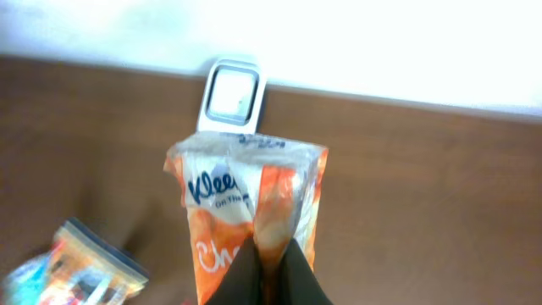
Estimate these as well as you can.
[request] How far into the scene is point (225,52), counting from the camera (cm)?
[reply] 44.2
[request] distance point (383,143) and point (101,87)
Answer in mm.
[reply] 536
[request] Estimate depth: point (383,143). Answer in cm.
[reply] 45.7
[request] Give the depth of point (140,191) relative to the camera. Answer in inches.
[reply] 17.8
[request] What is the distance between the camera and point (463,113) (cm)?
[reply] 46.6
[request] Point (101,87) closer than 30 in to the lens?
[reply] yes
